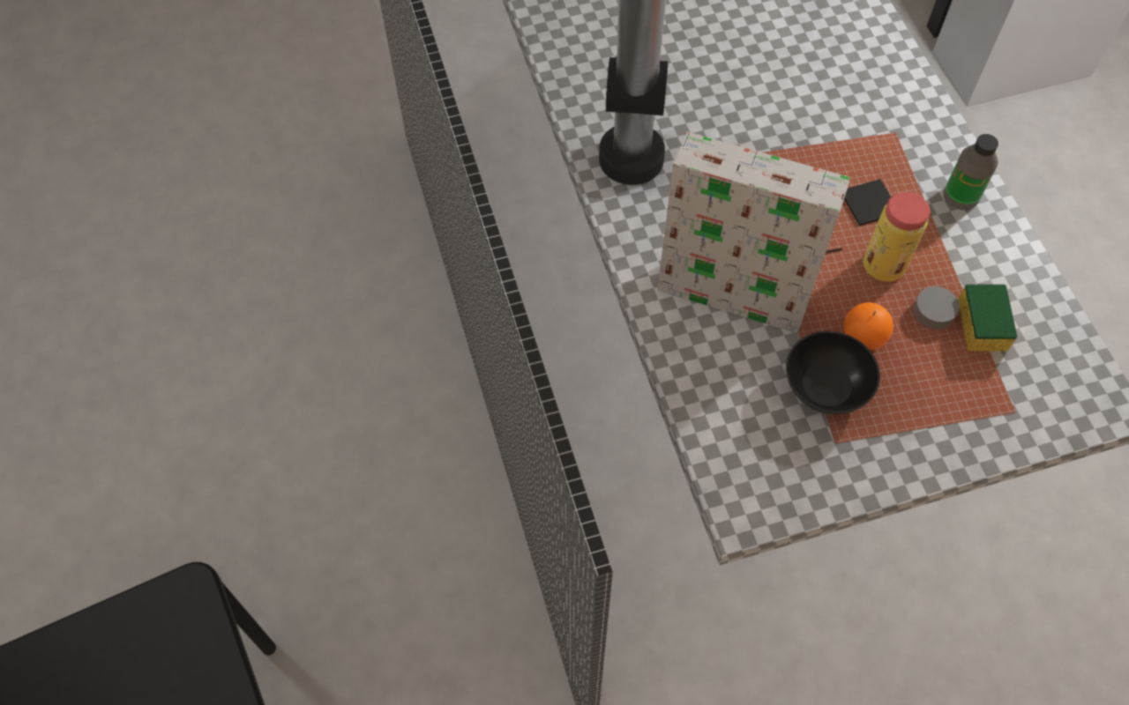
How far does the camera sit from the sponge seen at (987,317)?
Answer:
Its depth is about 1.52 m.
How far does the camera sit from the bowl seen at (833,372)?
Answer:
Its depth is about 1.52 m.
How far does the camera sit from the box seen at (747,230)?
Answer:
Its depth is about 1.40 m.
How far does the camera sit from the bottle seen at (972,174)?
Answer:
Its depth is about 1.59 m.
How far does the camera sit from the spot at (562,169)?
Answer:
Its depth is about 2.80 m.
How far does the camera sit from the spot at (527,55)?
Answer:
Its depth is about 1.83 m.
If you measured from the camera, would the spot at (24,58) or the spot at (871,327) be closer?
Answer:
The spot at (871,327), I think.
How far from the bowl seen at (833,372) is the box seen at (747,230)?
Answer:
approx 0.25 m
